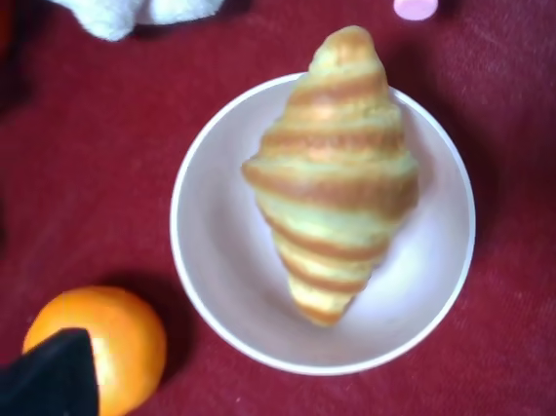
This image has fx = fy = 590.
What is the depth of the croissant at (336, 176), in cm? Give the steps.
Physical size ≈ 7.5 cm
Opposite edges: (258, 208), (406, 149)
Apparent size = √((406 − 258)² + (208 − 149)²) = 159 px
Depth = focal length × physical size / apparent size = 590 × 7.5 / 159 = 27.8 cm
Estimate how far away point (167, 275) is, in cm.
36.1
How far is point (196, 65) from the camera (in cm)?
36.4
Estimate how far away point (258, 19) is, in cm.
36.3
